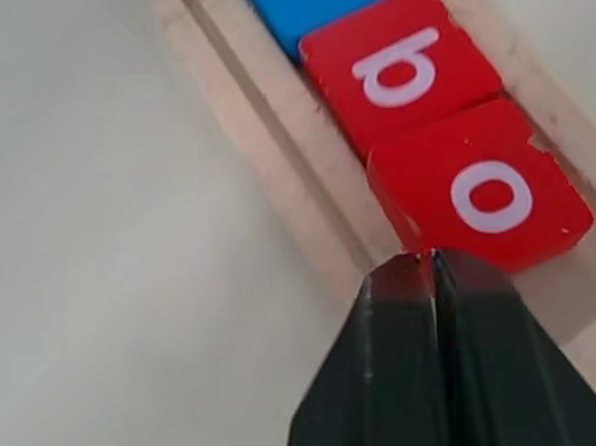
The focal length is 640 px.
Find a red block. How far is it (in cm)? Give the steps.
Position in the image: (466, 181)
Endpoints: (398, 233), (551, 157)
Span in pixels = sqrt((551 - 398)^2 + (233 - 157)^2) = 171 px
Physical span: about 3.1 cm
Depth = focal length * physical span / span in pixels = 640 * 3.1 / 171 = 11.6 cm
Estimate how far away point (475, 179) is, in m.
0.11
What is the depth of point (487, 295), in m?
0.08
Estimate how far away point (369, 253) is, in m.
0.12
